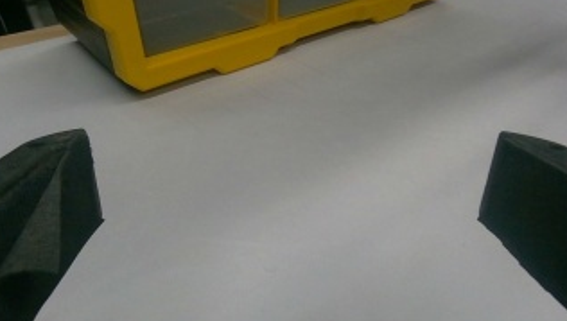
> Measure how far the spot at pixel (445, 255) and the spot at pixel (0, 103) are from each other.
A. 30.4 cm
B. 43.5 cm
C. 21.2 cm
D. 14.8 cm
A
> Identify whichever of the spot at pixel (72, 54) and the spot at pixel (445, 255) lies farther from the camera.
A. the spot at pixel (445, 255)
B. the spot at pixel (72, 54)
B
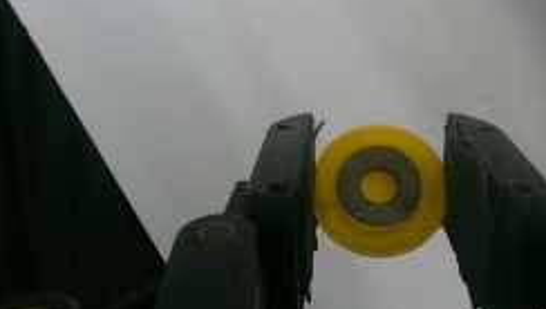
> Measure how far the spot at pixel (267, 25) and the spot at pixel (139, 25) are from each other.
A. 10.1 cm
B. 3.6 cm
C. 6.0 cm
C
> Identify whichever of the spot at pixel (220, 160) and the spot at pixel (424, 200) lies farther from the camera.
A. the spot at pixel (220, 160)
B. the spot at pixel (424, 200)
A
